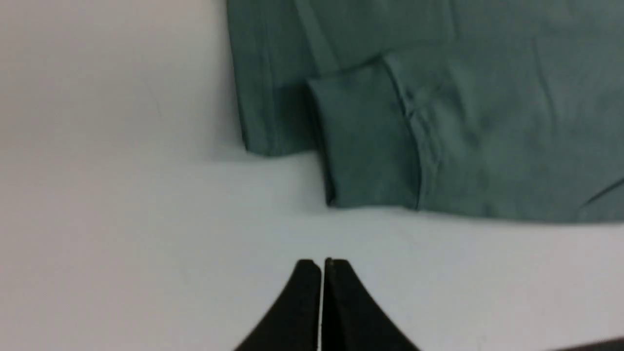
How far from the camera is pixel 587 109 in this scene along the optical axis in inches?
12.88

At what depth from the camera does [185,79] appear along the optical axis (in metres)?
0.246

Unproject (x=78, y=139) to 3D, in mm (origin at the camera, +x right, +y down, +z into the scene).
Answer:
(-120, -21, 226)

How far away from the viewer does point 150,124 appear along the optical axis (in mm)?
236

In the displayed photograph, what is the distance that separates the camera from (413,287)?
26.4 centimetres

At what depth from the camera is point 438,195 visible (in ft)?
0.910

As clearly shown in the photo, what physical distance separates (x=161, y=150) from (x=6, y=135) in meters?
0.072

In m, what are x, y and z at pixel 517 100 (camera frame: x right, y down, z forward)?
(0.141, -0.056, 0.308)

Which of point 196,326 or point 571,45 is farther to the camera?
point 571,45

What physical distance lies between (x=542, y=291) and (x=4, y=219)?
313 mm

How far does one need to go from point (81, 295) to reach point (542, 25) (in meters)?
0.336

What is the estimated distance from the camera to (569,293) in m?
0.297

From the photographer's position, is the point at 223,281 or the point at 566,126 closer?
the point at 223,281

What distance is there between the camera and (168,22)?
25.0 centimetres

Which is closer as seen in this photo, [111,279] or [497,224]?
[111,279]

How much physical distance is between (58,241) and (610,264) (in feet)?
1.141

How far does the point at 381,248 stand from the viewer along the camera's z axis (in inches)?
10.31

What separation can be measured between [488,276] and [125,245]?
0.706 ft

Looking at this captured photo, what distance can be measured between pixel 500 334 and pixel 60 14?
0.315 metres

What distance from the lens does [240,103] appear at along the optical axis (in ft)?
0.820

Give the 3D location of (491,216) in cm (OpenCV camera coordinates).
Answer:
(11.5, 2.3, 28.7)
